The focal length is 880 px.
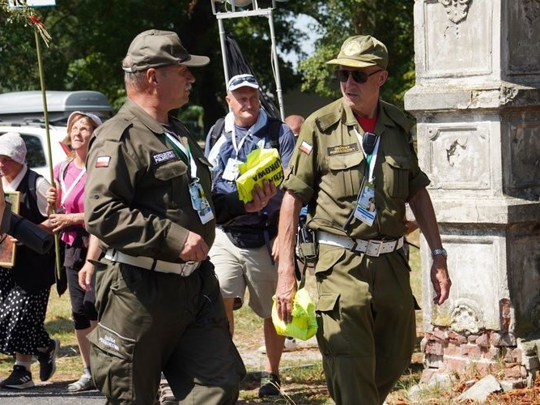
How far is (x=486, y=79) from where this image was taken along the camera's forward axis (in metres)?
5.72

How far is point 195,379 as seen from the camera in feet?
12.8

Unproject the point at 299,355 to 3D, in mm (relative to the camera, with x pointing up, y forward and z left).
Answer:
(-1346, 7757, -263)

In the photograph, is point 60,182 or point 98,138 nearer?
point 98,138

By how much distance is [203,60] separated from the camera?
13.4 ft

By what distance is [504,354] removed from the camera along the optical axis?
5.83m

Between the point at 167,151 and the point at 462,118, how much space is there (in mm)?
2662

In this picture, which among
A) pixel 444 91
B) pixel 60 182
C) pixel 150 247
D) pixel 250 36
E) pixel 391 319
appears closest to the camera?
pixel 150 247

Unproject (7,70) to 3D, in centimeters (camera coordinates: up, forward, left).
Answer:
(298, 1982, 590)

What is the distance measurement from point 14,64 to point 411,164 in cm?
1613

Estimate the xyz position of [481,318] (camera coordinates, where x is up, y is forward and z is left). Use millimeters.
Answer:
(-770, 5876, -1401)

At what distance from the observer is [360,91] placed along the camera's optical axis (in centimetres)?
459

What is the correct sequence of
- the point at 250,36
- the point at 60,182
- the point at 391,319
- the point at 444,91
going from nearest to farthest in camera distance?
the point at 391,319 → the point at 444,91 → the point at 60,182 → the point at 250,36

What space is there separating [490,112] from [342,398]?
226 centimetres

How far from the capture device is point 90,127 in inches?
260

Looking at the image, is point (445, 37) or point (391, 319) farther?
point (445, 37)

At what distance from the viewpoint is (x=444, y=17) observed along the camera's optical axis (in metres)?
5.87

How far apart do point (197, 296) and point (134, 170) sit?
657mm

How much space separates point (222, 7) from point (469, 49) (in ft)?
39.8

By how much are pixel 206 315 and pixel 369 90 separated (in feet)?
4.89

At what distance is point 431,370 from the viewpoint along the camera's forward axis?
612 centimetres

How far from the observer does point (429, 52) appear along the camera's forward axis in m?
5.97

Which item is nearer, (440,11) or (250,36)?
(440,11)
